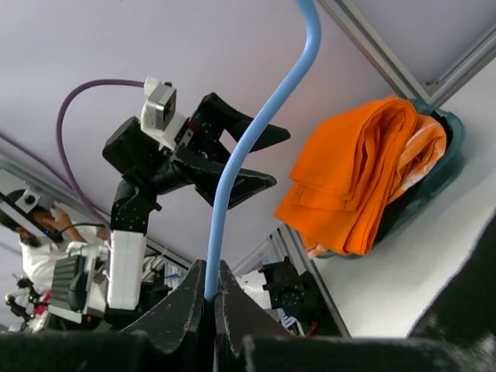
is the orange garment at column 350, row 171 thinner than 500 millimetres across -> yes
